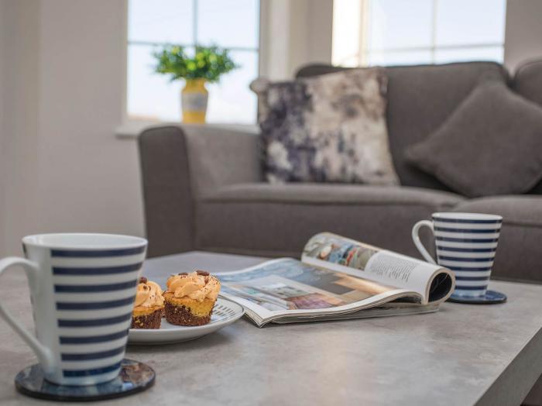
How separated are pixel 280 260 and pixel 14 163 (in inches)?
86.9

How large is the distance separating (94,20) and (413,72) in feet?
4.97

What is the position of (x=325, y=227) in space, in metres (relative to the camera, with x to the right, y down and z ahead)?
(0.16, 0.07, 1.90)

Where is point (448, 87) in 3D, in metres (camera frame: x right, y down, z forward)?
(0.65, -0.43, 2.39)

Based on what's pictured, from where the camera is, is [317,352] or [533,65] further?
[533,65]

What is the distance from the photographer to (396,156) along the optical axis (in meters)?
2.40

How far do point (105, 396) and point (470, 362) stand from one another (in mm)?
326

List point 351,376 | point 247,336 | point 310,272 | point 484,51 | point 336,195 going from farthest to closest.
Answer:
point 484,51
point 336,195
point 310,272
point 247,336
point 351,376

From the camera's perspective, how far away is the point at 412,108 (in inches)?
95.1

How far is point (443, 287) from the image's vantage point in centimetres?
85

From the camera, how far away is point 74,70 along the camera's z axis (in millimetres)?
3006

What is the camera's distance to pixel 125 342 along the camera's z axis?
0.48 metres

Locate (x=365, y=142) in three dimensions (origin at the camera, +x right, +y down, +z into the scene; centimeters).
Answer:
(34, -21, 232)

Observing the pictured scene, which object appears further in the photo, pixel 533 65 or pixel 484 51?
pixel 484 51

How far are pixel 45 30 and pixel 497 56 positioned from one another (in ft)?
7.99

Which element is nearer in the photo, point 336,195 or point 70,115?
point 336,195

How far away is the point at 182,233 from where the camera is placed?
6.80 feet

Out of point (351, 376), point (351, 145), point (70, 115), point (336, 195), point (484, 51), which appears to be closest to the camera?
point (351, 376)

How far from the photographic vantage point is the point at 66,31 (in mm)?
2967

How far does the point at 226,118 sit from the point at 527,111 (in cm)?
183

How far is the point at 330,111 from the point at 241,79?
1.34 m

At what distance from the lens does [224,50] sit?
297cm

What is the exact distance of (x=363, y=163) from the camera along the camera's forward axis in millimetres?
2297
